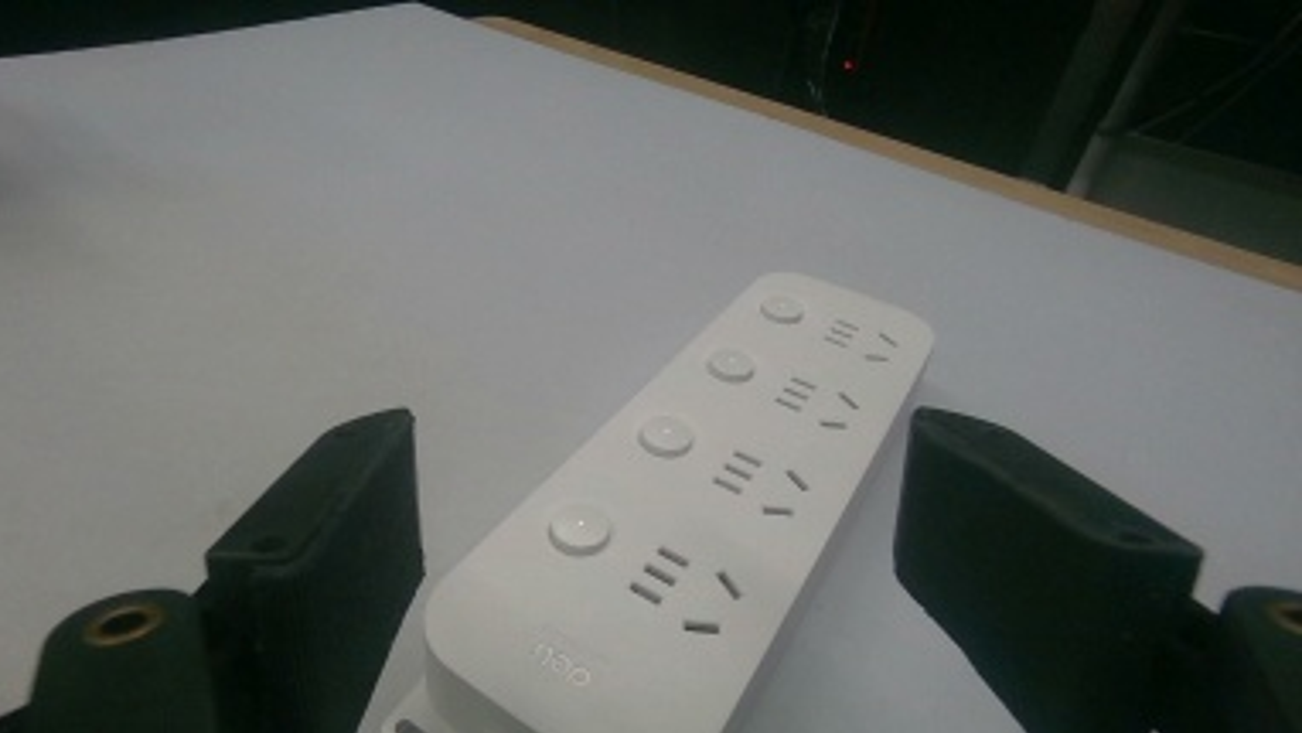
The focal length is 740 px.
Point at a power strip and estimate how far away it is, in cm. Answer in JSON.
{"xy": [693, 526], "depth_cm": 17.9}
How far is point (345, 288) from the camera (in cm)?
31.4
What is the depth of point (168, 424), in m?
0.241
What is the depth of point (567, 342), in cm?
29.4
